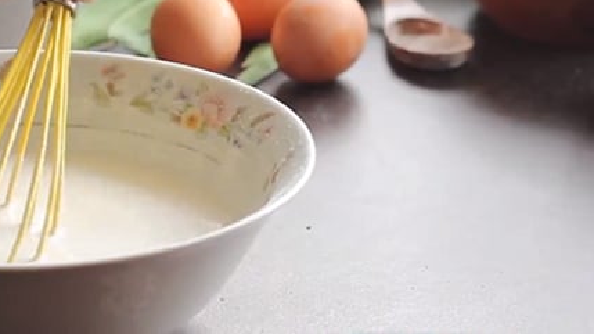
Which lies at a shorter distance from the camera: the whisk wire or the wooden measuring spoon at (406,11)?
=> whisk wire
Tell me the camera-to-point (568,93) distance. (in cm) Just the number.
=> 108
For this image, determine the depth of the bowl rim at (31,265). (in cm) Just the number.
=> 79
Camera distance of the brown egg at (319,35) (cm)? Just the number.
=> 107
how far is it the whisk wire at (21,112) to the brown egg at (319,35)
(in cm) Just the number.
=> 21
